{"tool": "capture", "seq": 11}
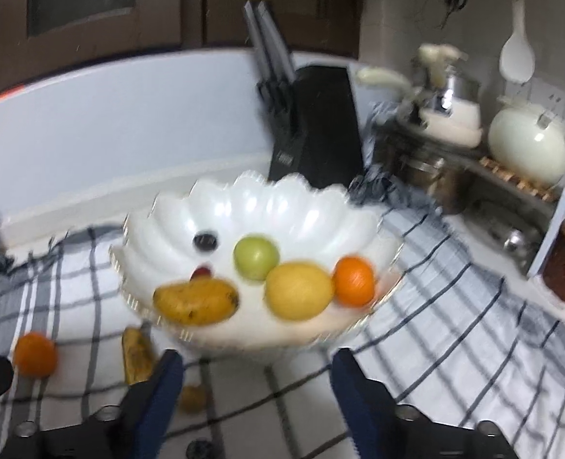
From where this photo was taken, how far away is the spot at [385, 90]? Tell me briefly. 55.7 cm or so.
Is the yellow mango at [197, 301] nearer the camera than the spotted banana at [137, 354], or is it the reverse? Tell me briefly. The spotted banana, by the look of it.
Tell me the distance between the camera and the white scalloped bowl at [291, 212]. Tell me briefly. Close to 39.6 cm.
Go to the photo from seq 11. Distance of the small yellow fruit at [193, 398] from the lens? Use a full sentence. The camera is 18.5 cm from the small yellow fruit at [193, 398].
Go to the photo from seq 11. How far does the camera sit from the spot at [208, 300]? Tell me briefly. 24.0 cm or so.
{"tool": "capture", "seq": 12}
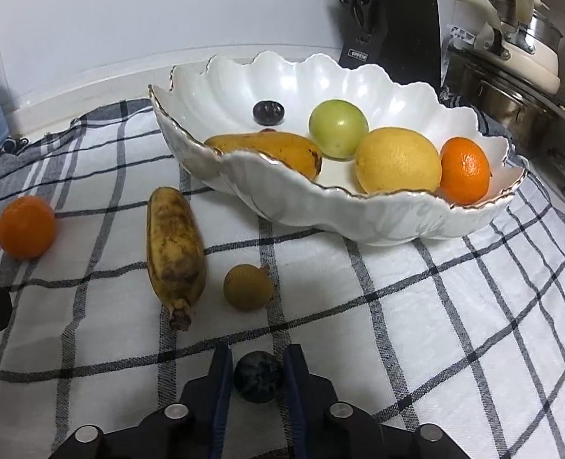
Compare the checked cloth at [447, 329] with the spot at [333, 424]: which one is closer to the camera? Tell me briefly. Closer: the spot at [333, 424]
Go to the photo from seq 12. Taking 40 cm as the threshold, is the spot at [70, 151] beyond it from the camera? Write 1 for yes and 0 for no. 0
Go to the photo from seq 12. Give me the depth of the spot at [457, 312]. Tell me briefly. 15.4 cm, roughly.
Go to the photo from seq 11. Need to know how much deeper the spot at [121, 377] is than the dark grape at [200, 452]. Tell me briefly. 5.4 cm.
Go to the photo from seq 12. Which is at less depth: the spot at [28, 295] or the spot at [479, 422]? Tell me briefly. The spot at [479, 422] is nearer the lens.
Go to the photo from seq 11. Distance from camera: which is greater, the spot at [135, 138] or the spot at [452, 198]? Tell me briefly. The spot at [452, 198], by depth.
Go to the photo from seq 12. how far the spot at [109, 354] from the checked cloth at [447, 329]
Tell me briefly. About 17.8 cm, straight-line.
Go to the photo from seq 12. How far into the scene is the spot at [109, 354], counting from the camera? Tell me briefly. 11.6 cm.
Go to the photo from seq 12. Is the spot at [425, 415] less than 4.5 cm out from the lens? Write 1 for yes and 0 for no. 0
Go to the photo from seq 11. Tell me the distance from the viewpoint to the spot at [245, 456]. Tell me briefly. Roughly 16.4 cm from the viewpoint.
